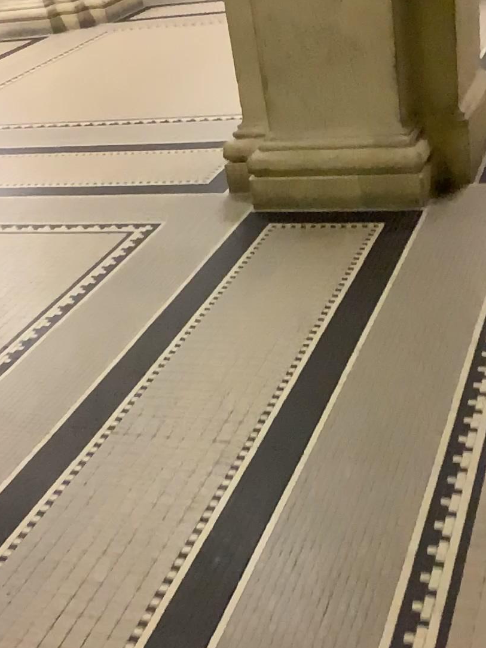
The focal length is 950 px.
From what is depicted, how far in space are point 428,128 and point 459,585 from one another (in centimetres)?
223

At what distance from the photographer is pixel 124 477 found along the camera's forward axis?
2319 millimetres

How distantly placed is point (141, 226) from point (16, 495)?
1.73 metres

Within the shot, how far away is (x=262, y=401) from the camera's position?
2.53 m

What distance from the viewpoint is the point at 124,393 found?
2687mm

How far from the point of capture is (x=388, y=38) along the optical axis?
339cm

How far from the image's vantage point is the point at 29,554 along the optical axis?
6.99ft

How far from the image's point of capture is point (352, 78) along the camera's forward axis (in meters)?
3.52

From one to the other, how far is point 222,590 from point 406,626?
0.39 meters

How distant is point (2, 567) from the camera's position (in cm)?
211

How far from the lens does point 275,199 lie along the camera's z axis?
3756 mm

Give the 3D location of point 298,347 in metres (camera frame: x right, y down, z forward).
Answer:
(0.16, 0.07, 2.76)

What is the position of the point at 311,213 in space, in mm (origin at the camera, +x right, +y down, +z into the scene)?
(268, -427, 3682)

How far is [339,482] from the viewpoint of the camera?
7.10 ft

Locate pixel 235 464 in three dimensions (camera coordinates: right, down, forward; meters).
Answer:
(-0.02, 0.34, 2.29)
